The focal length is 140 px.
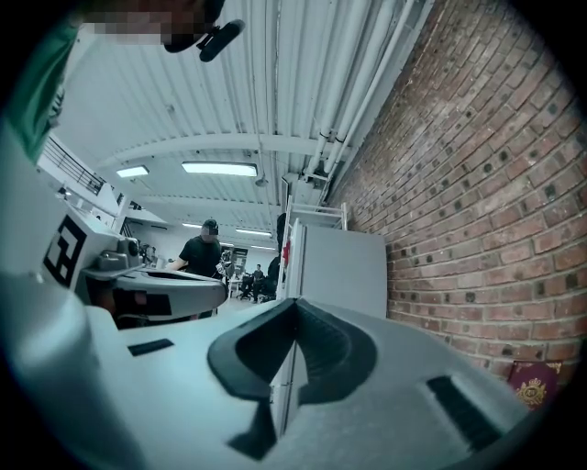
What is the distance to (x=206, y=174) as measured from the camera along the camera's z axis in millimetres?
2435

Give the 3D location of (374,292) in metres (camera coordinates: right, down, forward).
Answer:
(0.435, 0.343, 0.640)

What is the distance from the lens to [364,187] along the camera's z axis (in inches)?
46.66

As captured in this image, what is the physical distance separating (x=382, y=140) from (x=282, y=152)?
147.7cm

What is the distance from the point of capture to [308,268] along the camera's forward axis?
2.142ft

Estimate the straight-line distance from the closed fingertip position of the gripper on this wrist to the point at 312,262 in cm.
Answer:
57.8

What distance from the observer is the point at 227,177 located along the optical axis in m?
2.541

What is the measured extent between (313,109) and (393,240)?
1591 millimetres

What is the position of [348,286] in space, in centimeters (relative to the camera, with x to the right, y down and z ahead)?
(27.4, 29.4, 63.9)

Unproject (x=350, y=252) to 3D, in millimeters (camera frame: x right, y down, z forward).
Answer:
(305, 129, 700)

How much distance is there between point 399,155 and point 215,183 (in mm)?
3160

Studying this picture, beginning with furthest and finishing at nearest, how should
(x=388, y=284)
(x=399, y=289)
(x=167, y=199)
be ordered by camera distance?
(x=167, y=199) > (x=388, y=284) > (x=399, y=289)

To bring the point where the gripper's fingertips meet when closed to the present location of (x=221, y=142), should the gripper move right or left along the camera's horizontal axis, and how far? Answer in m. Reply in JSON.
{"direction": "left", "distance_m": 0.975}

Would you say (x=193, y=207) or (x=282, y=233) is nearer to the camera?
(x=282, y=233)

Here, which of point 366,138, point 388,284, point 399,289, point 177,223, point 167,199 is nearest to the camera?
point 399,289

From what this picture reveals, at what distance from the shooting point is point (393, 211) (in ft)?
2.539

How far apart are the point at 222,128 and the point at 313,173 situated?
1.454 meters

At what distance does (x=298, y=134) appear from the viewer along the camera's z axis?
1.659 metres

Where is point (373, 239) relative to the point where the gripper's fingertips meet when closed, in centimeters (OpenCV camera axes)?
(47.6, 0.8, 63.5)

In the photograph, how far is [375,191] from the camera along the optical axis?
0.999m

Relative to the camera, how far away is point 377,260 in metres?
0.702

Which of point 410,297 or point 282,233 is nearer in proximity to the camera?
point 410,297

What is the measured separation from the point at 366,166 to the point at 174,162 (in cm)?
326.0

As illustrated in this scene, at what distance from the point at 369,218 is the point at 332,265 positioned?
2.138 ft

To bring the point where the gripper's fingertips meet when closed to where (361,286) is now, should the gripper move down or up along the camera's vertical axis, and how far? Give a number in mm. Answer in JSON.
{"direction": "down", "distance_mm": 251}

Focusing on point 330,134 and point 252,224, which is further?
point 252,224

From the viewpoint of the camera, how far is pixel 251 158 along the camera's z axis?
2084 mm
